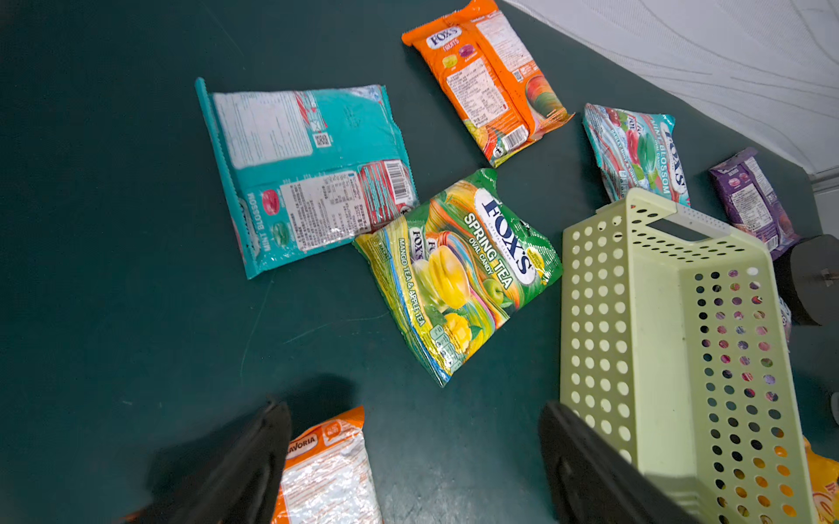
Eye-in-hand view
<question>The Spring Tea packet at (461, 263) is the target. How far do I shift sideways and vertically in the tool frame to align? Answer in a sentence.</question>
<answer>To line the gripper up with the Spring Tea packet at (461, 263) in its own frame, it should move 0.041 metres to the right and 0.035 metres down.</answer>
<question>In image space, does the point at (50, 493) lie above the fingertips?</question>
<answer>No.</answer>
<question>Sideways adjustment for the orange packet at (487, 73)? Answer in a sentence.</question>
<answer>My estimate is 0.078 metres to the right.</answer>
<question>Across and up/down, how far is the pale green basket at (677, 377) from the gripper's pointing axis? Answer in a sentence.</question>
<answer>To line the gripper up with the pale green basket at (677, 377) in its own frame, it should move 0.299 metres to the right and 0.180 metres down.</answer>
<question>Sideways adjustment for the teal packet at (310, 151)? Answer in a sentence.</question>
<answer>My estimate is 0.081 metres to the left.</answer>
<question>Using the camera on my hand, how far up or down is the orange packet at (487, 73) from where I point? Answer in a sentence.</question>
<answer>It's 0.107 metres up.</answer>
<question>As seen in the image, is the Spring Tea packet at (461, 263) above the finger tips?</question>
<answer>Yes.</answer>
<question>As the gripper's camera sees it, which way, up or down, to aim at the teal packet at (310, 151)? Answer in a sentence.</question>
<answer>Shift up, then it points at the teal packet at (310, 151).</answer>
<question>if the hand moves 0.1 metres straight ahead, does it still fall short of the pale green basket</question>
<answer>Yes</answer>
